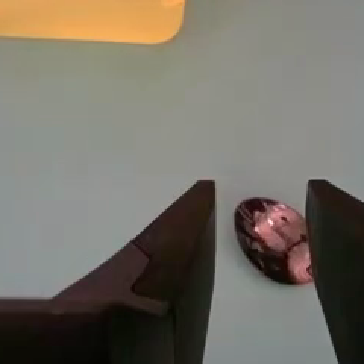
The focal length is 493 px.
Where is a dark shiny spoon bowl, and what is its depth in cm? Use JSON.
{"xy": [273, 241], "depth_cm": 25.4}
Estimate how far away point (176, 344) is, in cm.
5.8
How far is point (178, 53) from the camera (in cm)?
32.6
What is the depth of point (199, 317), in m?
0.076
